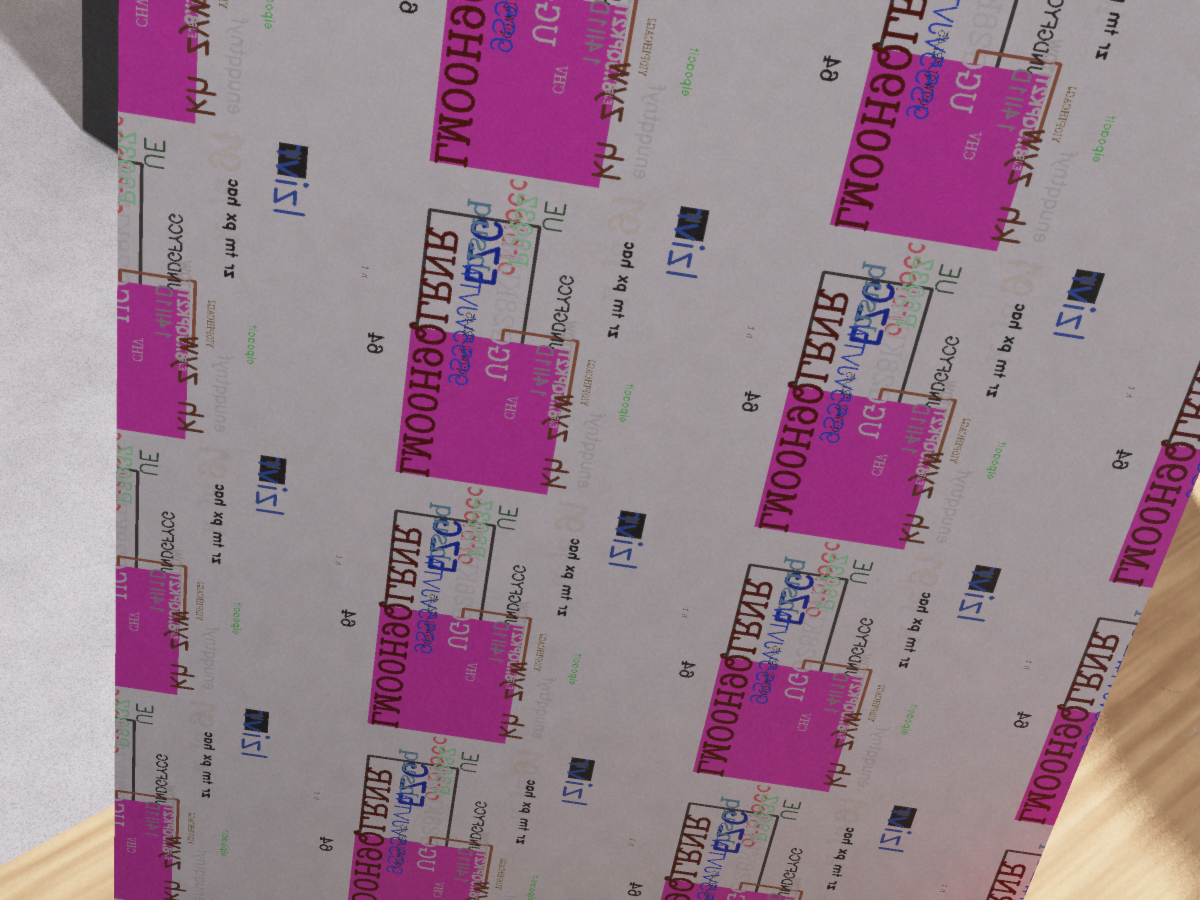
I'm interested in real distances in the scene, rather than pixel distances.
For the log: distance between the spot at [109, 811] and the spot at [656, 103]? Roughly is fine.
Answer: 28 centimetres
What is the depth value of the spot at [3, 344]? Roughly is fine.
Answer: 189 centimetres
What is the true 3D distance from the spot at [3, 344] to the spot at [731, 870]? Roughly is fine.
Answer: 155 centimetres
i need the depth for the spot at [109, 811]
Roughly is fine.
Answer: 54 centimetres
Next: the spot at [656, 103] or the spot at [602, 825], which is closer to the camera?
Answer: the spot at [656, 103]
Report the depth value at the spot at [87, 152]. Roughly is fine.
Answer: 214 centimetres
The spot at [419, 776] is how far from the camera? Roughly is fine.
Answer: 44 centimetres
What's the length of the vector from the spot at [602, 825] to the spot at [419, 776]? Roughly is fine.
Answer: 4 centimetres
